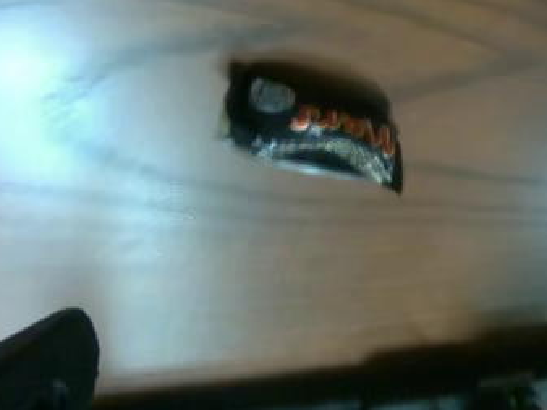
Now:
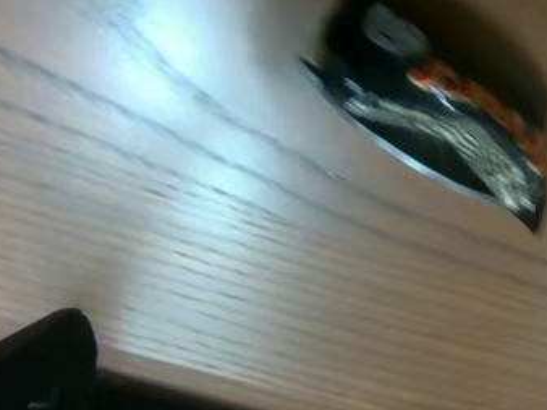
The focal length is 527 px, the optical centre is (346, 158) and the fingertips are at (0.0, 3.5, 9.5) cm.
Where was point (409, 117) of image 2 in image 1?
[300, 149]
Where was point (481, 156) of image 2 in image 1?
[353, 154]
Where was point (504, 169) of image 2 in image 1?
[370, 159]
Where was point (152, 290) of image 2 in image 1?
[143, 318]
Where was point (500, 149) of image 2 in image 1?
[363, 149]
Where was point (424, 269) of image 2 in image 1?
[337, 235]
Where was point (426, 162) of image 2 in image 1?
[317, 168]
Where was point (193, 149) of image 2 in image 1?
[149, 209]
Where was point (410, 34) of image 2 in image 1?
[284, 95]
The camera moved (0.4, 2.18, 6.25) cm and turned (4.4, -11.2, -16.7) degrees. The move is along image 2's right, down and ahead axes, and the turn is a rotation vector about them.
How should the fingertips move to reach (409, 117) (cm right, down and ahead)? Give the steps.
Match in image 1: (300, 149)
Lens distortion: small
With the camera's turn undone = (300, 149) rotated by (-4.4, 11.2, 16.7) degrees = (401, 191)
Shift in y = 191 - 117 = 74 px
Pixels from centre = 191 - 158 = 33 px
Depth = (focal length · move down - pixels from centre · move ahead) / shift = (527 · 2.18 - 33 · 6.25) / 74 = (1148.86 - 206.25) / 74 = 942.61 / 74 = 12.7 cm
Right of the camera = (x - centre x) · depth / focal length = (409 - 346) · 12.7 / 527 = 1.5 cm
Down from the camera = (y - centre y) · depth / focal length = (117 - 158) · 12.7 / 527 = -1.0 cm
From the fingertips = (right, down, depth) - fingertips = (1.5, -1.0, 12.7) - (0.0, 3.5, 9.5) = (1.5, -4.5, 3.2) cm
Would closing now pinch that exact spot? no
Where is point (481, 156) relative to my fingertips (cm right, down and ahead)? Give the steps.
Match in image 1: (353, 154)
Lens distortion: small
With the camera's turn undone = (353, 154) rotated by (-4.4, 11.2, 16.7) degrees = (451, 212)
Shift in y = 212 - 156 = 56 px
Pixels from centre = 212 - 158 = 54 px
Depth = (focal length · move down - pixels from centre · move ahead) / shift = (527 · 2.18 - 54 · 6.25) / 56 = (1148.86 - 337.5) / 56 = 811.36 / 56 = 14.5 cm
Right of the camera = (x - centre x) · depth / focal length = (481 - 346) · 14.5 / 527 = 3.7 cm
Down from the camera = (y - centre y) · depth / focal length = (156 - 158) · 14.5 / 527 = -0.1 cm
From the fingertips = (right, down, depth) - fingertips = (3.7, -0.1, 14.5) - (0.0, 3.5, 9.5) = (3.7, -3.6, 5.0) cm
Would closing now pinch that exact spot? no
